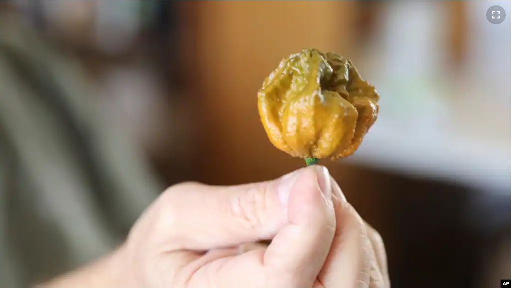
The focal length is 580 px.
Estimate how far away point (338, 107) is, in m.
0.184
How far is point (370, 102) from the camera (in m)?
0.194
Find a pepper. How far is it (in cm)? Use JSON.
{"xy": [317, 106], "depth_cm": 18.2}
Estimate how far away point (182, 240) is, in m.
0.224
